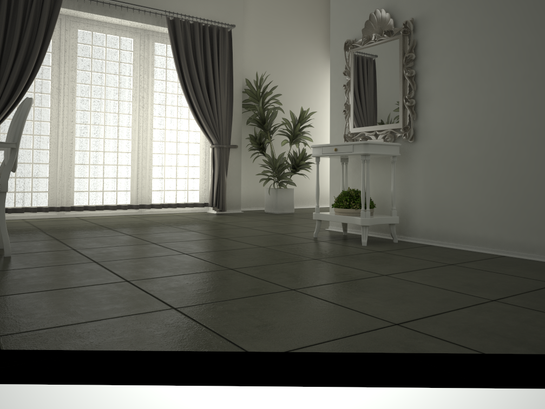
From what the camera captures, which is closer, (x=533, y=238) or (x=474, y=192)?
(x=533, y=238)

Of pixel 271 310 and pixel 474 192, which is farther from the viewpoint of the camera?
pixel 474 192

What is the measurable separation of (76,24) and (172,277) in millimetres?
4300

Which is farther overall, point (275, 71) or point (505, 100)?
point (275, 71)

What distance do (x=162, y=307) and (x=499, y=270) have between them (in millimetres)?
1917

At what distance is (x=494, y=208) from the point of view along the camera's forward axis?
3.36 metres

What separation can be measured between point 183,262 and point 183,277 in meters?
0.46

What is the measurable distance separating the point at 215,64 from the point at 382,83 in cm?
297

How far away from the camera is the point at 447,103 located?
362cm

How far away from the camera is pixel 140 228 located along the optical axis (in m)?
4.81

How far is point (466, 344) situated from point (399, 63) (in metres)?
2.88

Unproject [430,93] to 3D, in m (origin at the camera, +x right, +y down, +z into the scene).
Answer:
(1.26, -0.88, 3.75)

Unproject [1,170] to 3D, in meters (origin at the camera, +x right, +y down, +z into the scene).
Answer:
(-1.90, -0.24, 3.34)

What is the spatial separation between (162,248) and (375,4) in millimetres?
2816

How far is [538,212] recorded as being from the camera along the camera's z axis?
3.12m

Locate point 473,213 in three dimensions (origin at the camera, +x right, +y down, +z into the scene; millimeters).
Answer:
(1459, 67, 3498)

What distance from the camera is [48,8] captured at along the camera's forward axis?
5163 millimetres

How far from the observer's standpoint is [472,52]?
343 cm

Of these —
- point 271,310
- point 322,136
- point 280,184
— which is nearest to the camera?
point 271,310

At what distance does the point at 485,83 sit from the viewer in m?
3.36

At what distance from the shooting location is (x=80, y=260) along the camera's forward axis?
2.98 meters

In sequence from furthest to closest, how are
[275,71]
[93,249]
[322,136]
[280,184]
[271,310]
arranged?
1. [322,136]
2. [275,71]
3. [280,184]
4. [93,249]
5. [271,310]

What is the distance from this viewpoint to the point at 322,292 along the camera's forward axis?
2.21 meters
